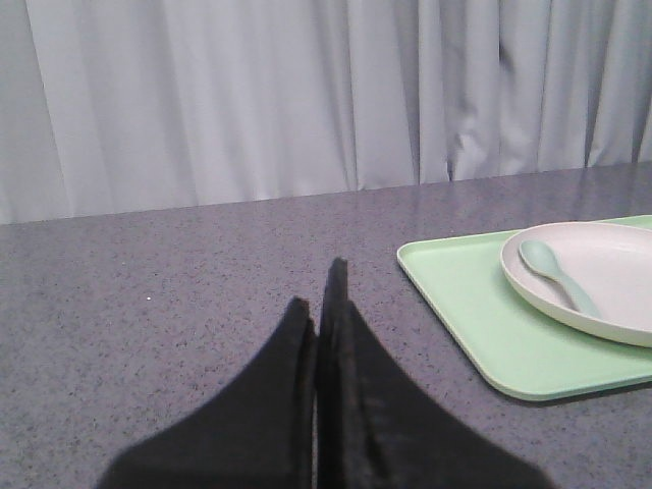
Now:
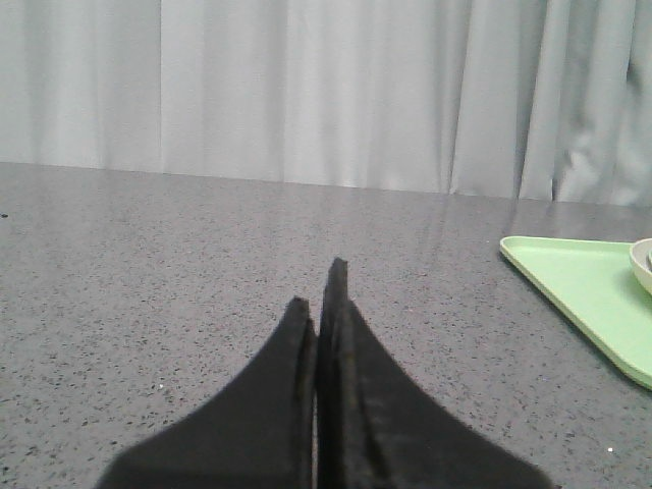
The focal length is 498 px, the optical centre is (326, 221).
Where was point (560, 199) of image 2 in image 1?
[456, 178]
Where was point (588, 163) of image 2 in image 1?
[476, 143]
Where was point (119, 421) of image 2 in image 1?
out of view
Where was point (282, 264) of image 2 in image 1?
[200, 316]
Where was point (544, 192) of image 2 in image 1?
[441, 174]
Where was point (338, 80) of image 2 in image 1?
[234, 100]
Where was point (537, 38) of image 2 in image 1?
[414, 35]
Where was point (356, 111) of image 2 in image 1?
[256, 127]
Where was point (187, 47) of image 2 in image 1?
[72, 88]
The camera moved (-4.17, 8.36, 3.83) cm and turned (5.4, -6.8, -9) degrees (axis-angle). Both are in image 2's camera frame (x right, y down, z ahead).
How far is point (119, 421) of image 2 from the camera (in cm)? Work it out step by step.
In image 1: out of view, so can't triangulate
Depth ~ 24.6 cm
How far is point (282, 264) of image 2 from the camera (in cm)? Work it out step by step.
In image 1: (200, 316)
Lens distortion: small
Without the rotation = (200, 316) rotated by (-5.4, 6.8, 9) degrees = (242, 346)
Disparity in y = 346 - 264 = 82 px
Pixels from centre = 346 - 221 = 125 px
Depth = (focal length * move down - pixels from centre * move ahead) / disparity = (498 * 8.36 - 125 * 3.83) / 82 = (4163.28 - 478.75) / 82 = 3684.53 / 82 = 44.9 cm
